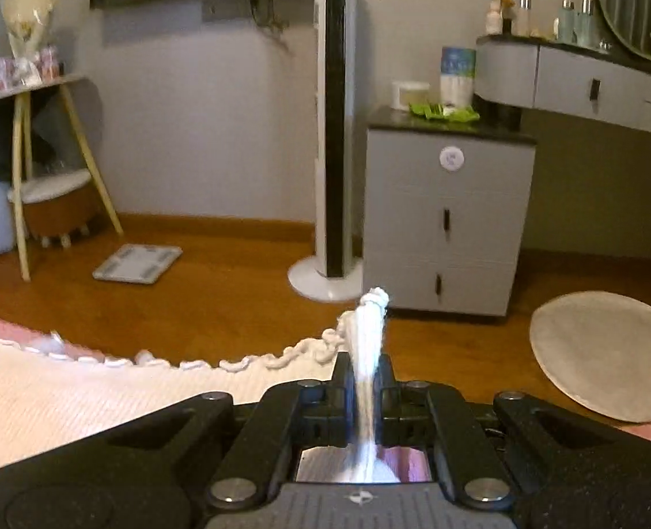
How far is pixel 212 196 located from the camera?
5.296 feet

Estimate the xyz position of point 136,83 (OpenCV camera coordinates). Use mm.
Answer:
(-746, -698, 1457)

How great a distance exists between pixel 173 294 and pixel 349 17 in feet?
3.147

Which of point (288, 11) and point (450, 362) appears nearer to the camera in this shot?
point (450, 362)

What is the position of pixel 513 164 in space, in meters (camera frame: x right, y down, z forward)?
(0.428, -0.231, 0.903)

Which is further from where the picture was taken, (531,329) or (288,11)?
(288,11)

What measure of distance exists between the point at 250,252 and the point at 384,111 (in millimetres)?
704

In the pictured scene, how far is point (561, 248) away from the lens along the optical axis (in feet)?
4.492

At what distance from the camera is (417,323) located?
114.2 centimetres

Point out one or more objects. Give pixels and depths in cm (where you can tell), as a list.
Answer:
- garment (38, 409)
- tower fan (333, 121): 111.6 cm
- round white rug (623, 354): 93.8 cm
- grey drawer cabinet (450, 213): 98.8 cm

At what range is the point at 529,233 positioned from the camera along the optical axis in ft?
4.533

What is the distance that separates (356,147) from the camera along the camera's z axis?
1.219 meters

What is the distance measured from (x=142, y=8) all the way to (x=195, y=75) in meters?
0.376

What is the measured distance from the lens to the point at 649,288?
48.48 inches

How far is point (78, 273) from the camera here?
1.410m

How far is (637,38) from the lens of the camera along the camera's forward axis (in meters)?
0.934

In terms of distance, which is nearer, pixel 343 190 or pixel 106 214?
pixel 343 190

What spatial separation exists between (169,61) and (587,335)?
5.463 ft
